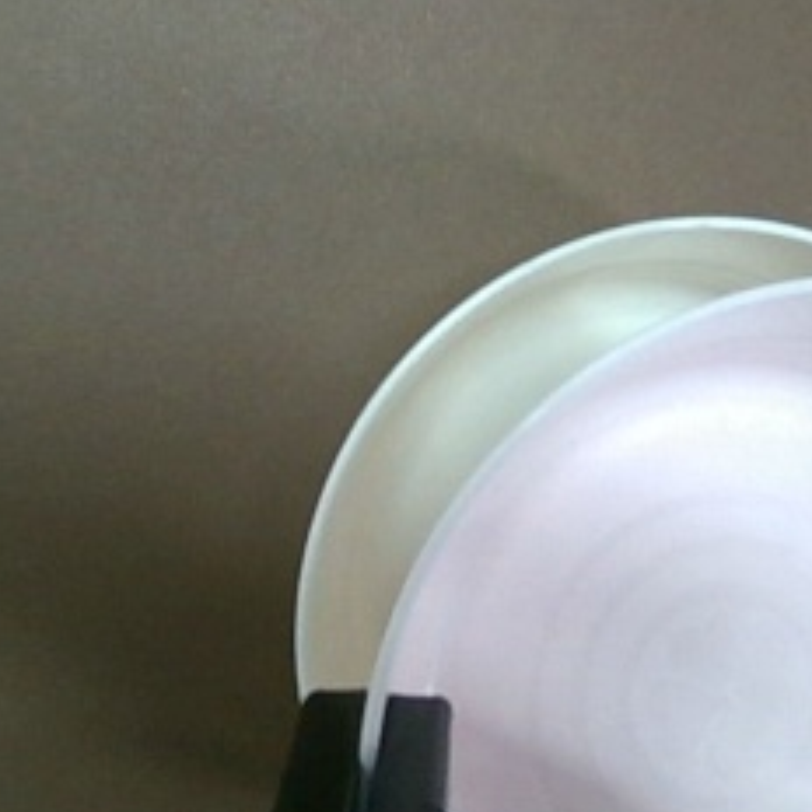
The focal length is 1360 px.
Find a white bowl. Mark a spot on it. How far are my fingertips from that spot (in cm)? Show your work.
Where the fingertips would meet: pixel (373, 776), depth ~ 16.4 cm
White bowl: pixel (582, 299), depth ~ 22.5 cm
Forward = object depth - fingertip depth = 22.5 - 16.4 = 6.1 cm
Right of the fingertips ~ 3.1 cm
Down from the fingertips ~ -5.6 cm
Straight-line distance = sqrt(forward**2 + right**2 + down**2) = sqrt(6.1**2 + 3.1**2 + (-5.6)**2) = 8.8 cm
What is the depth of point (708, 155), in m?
0.234
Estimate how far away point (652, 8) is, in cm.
23.1
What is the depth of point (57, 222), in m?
0.220
